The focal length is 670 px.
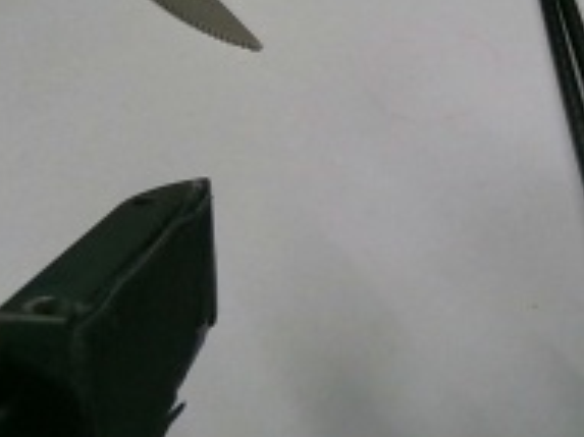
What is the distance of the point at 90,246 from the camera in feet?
0.26

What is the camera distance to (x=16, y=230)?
0.19 metres

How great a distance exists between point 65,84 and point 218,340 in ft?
0.38

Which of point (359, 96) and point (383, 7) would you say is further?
point (383, 7)

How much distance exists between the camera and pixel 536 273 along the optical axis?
0.455 ft

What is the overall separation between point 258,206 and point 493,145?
0.202 feet

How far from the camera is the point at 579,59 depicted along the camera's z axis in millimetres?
171

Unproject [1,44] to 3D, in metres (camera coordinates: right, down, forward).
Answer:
(-0.099, -0.061, 0.245)

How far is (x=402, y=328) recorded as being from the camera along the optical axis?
14.0cm

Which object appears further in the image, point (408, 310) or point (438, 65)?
point (438, 65)

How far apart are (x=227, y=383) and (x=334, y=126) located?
0.243ft

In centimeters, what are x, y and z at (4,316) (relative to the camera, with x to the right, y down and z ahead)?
(-2.6, 0.9, 6.7)

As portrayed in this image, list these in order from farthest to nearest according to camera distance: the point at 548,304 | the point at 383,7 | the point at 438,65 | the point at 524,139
1. the point at 383,7
2. the point at 438,65
3. the point at 524,139
4. the point at 548,304

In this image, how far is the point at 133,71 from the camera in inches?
8.57

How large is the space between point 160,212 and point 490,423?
0.252ft

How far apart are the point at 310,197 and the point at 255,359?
44 millimetres

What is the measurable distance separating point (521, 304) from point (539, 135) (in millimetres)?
49

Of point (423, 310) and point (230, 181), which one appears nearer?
point (423, 310)

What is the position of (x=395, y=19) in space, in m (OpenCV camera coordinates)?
(0.033, -0.063, 0.204)

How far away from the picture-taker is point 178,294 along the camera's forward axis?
84 mm

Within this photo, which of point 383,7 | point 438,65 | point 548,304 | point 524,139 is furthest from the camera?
point 383,7

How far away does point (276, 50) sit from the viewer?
20.8 cm

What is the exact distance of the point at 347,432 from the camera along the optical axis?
130mm
